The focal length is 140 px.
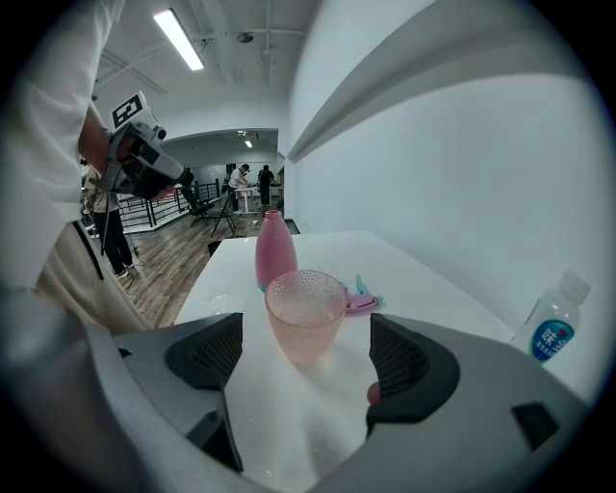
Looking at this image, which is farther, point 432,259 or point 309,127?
point 309,127

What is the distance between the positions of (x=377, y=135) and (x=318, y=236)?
0.563 m

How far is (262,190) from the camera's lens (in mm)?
4470

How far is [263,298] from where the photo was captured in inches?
10.04

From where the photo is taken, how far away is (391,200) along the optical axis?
536mm

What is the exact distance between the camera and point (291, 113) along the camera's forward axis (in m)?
2.051

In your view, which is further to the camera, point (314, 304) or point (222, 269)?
point (222, 269)

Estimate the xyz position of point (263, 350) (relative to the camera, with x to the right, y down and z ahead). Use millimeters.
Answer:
(-54, 141, 166)

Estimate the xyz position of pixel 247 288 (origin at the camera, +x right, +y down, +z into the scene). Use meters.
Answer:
(-0.113, 0.090, 0.279)

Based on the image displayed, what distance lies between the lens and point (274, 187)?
4731 millimetres

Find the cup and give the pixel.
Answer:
(305, 317)

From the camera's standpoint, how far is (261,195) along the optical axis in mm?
4584

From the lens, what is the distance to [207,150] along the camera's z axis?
3801mm

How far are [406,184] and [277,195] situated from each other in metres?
5.122

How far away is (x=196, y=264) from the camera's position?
1694 millimetres

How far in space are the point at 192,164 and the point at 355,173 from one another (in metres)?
5.485

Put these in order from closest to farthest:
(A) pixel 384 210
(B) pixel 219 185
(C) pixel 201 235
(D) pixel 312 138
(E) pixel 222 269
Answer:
(E) pixel 222 269 < (A) pixel 384 210 < (D) pixel 312 138 < (C) pixel 201 235 < (B) pixel 219 185

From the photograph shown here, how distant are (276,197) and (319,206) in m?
4.045
